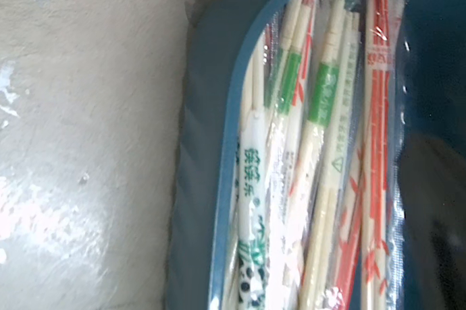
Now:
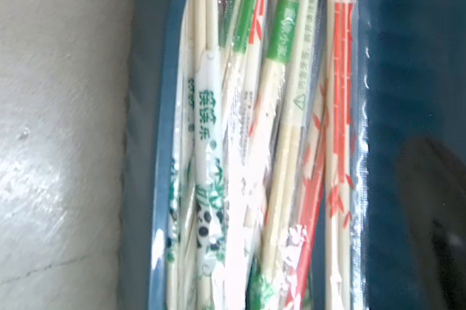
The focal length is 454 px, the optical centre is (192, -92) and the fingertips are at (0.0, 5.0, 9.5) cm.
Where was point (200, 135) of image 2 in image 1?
[244, 191]
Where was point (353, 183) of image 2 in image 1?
[389, 249]
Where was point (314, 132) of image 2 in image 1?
[351, 195]
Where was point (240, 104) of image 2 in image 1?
[282, 163]
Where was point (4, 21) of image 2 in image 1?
[72, 73]
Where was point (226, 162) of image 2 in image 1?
[268, 220]
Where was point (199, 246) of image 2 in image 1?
[240, 301]
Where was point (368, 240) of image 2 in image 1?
[403, 309]
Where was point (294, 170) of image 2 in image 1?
[331, 232]
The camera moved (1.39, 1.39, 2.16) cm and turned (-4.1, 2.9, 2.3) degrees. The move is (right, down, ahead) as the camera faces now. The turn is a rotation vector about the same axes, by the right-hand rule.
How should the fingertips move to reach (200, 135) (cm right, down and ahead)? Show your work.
Match in image 1: (244, 191)
Lens distortion: small
Without the rotation = (244, 191) rotated by (4.1, -2.9, -2.3) degrees = (229, 145)
Disparity in x = 229 - 200 = 29 px
Pixels from centre = 229 - 192 = 37 px
Depth = (focal length * move right - pixels from centre * move ahead) / disparity = (454 * 1.39 - 37 * 2.16) / 29 = (631.06 - 79.92) / 29 = 551.14 / 29 = 19.0 cm
Right of the camera ≈ 0.4 cm
Down from the camera ≈ 8.9 cm
Offset = (right, down, depth) - fingertips = (0.4, 8.9, 19.0) - (0.0, 5.0, 9.5) = (0.4, 3.9, 9.5) cm
Between the fingers? no
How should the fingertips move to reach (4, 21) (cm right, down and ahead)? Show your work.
Match in image 1: (72, 73)
Lens distortion: small
Without the rotation = (72, 73) rotated by (4.1, -2.9, -2.3) degrees = (56, 44)
Disparity in x = 56 - 4 = 52 px
Pixels from centre = 56 - 192 = -136 px
Depth = (focal length * move right - pixels from centre * move ahead) / disparity = (454 * 1.39 - (-136) * 2.16) / 52 = (631.06 - (-293.76)) / 52 = 924.82 / 52 = 17.8 cm
Right of the camera ≈ -7.3 cm
Down from the camera ≈ 4.2 cm
Offset = (right, down, depth) - fingertips = (-7.3, 4.2, 17.8) - (0.0, 5.0, 9.5) = (-7.3, -0.8, 8.3) cm
Between the fingers? no
